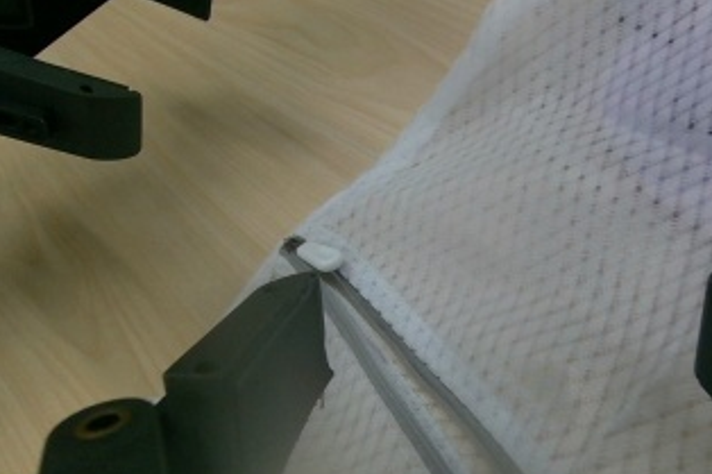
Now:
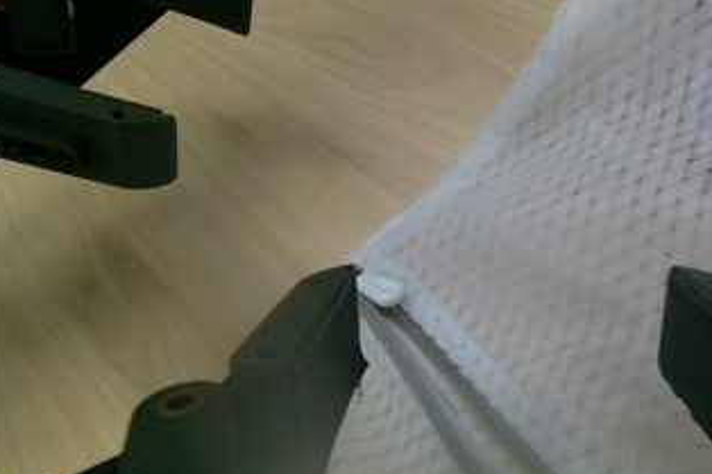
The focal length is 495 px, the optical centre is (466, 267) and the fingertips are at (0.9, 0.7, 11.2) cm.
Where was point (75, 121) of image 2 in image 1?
[46, 93]
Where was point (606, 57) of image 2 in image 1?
[527, 52]
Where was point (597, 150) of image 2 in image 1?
[518, 134]
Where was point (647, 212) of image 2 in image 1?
[571, 196]
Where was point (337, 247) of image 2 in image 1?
[283, 221]
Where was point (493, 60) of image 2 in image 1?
[431, 52]
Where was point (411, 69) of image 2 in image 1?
[357, 58]
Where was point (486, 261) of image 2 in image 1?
[420, 233]
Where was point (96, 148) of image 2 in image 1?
[64, 119]
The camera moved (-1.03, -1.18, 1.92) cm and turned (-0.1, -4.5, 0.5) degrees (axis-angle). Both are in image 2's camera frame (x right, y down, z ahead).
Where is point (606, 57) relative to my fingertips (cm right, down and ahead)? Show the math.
Match in image 1: (527, 52)
Lens distortion: small
Corrected for the turn = (527, 52) rotated by (0.1, 4.5, -0.5) degrees = (565, 48)
Shift in x = 565 - 606 = -41 px
Pixels from centre = 565 - 466 = 99 px
Depth = (focal length * move right - pixels from centre * move ahead) / shift = (495 * (-1.03) - 99 * 1.92) / (-41) = (-509.85 - 190.08) / (-41) = -699.93 / (-41) = 17.1 cm
Right of the camera = (x - centre x) * depth / focal length = (606 - 466) * 17.1 / 495 = 4.8 cm
Down from the camera = (y - centre y) * depth / focal length = (57 - 267) * 17.1 / 495 = -7.3 cm
From the fingertips = (right, down, depth) - fingertips = (4.8, -7.3, 17.1) - (0.9, 0.7, 11.2) = (3.9, -8.0, 5.9) cm
Between the fingers? no
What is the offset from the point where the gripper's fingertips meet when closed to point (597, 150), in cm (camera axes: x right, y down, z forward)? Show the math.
Match in image 1: (518, 134)
Lens distortion: small
Corrected for the turn = (518, 134) rotated by (0.1, 4.5, -0.5) degrees = (557, 131)
Shift in x = 557 - 597 = -40 px
Pixels from centre = 557 - 466 = 91 px
Depth = (focal length * move right - pixels from centre * move ahead) / shift = (495 * (-1.03) - 91 * 1.92) / (-40) = (-509.85 - 174.72) / (-40) = -684.57 / (-40) = 17.1 cm
Right of the camera = (x - centre x) * depth / focal length = (597 - 466) * 17.1 / 495 = 4.5 cm
Down from the camera = (y - centre y) * depth / focal length = (150 - 267) * 17.1 / 495 = -4.0 cm
From the fingertips = (right, down, depth) - fingertips = (4.5, -4.0, 17.1) - (0.9, 0.7, 11.2) = (3.6, -4.7, 5.9) cm
Between the fingers? no
